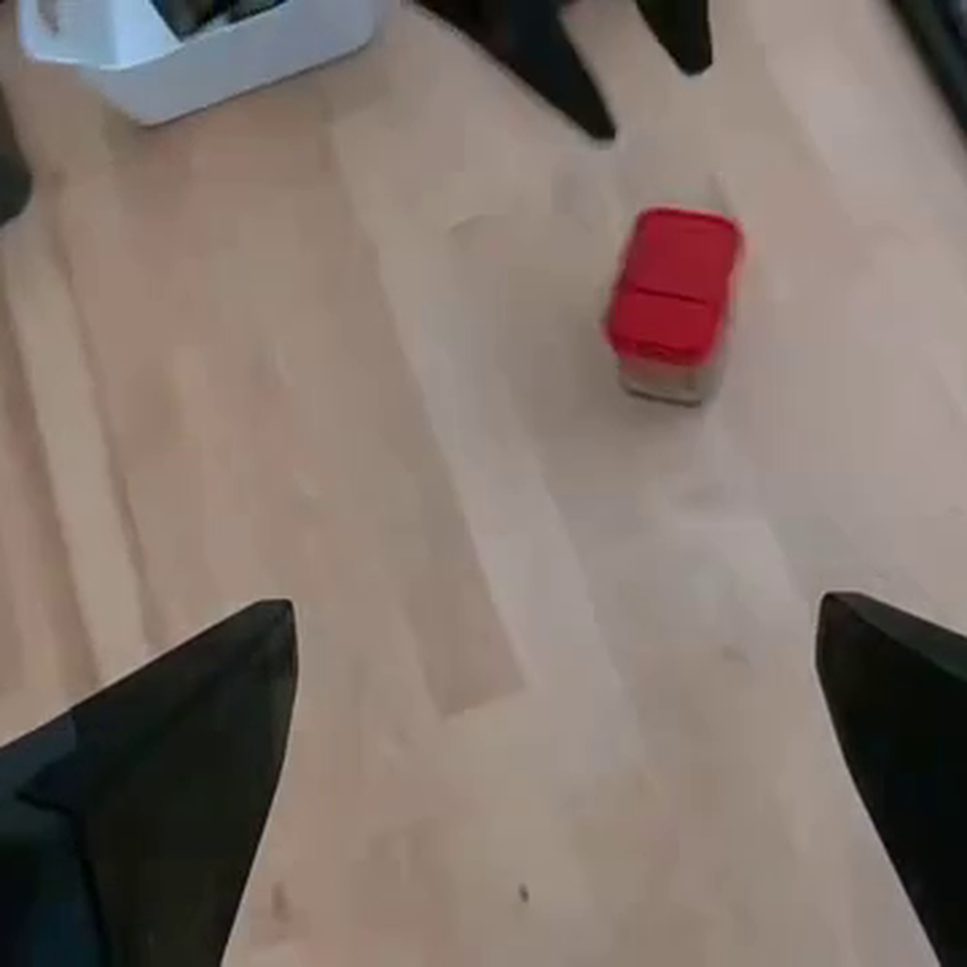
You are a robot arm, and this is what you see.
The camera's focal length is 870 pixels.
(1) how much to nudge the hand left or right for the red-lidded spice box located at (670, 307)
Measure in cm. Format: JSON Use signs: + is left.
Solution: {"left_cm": -7.6}
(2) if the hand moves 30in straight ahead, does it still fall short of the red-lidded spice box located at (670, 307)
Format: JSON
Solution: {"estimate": false}
